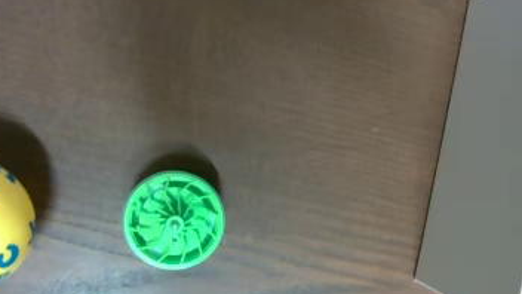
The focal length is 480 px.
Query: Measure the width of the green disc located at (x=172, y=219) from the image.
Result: 2.0 in
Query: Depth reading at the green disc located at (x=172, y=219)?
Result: 9.8 in
